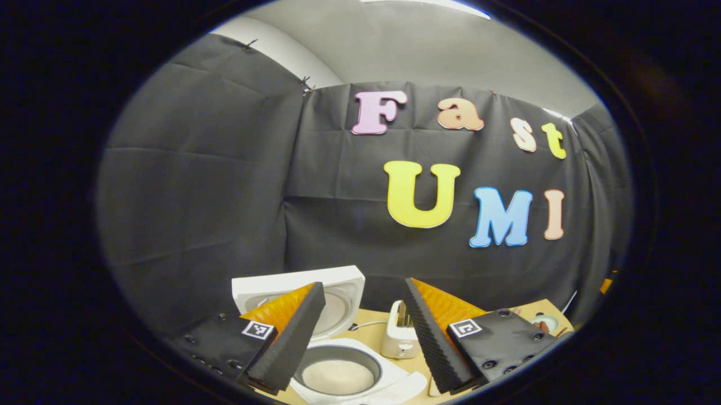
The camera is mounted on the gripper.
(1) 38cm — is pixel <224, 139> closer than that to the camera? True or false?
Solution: false
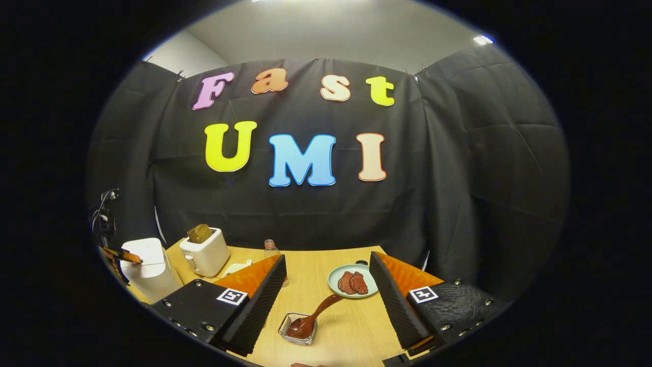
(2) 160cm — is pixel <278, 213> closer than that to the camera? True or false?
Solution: true
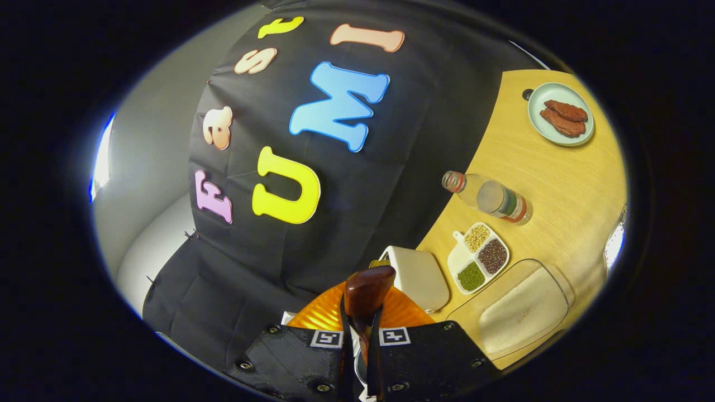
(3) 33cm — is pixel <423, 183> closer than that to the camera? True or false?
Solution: false
